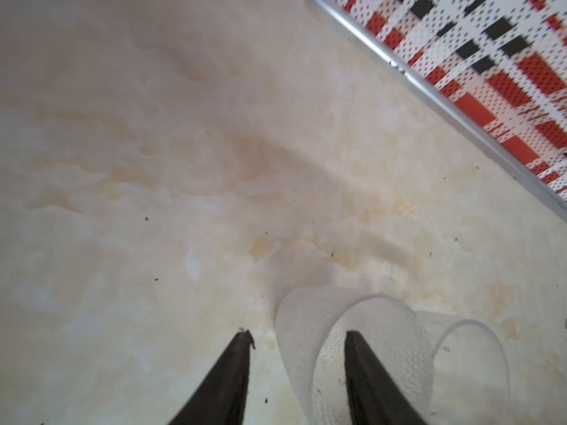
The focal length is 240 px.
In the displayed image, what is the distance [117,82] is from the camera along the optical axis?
0.184m

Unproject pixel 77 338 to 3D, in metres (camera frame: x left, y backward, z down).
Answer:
(0.133, -0.163, 0.076)

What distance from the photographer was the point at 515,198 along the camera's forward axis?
33.5cm

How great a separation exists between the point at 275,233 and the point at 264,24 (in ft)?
0.618

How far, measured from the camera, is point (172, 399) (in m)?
0.176

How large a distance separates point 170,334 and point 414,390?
0.533 ft

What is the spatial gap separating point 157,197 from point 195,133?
0.057 metres

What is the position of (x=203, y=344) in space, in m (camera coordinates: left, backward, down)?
(0.060, -0.185, 0.093)

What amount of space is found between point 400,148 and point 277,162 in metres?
0.153

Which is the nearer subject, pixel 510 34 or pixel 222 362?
pixel 222 362

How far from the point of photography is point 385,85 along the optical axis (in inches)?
10.73

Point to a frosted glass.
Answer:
[302, 349]

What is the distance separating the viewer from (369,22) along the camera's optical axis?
296 millimetres

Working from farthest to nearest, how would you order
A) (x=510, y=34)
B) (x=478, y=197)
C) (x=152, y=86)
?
1. (x=478, y=197)
2. (x=510, y=34)
3. (x=152, y=86)

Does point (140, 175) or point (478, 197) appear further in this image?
point (478, 197)

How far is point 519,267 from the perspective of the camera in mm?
323

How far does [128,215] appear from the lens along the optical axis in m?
0.178

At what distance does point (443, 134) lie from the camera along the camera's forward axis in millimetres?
297
